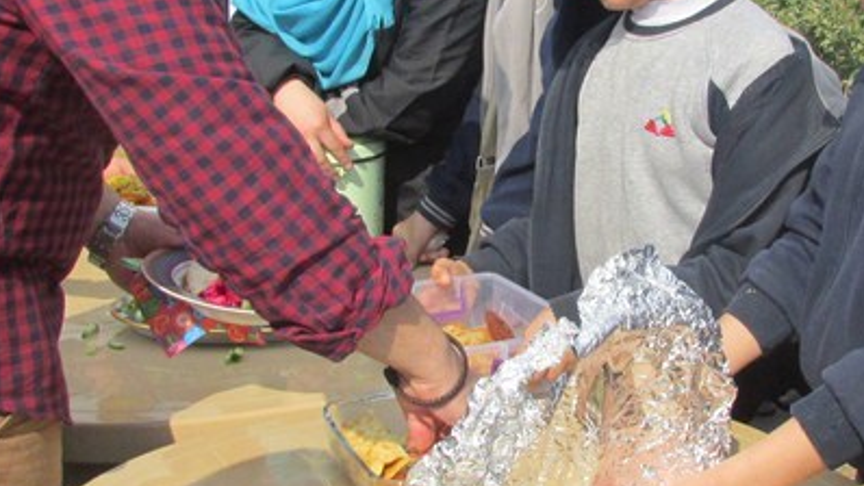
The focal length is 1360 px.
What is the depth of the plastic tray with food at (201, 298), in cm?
280.7
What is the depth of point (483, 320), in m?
2.738
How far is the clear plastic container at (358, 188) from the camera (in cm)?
376.4
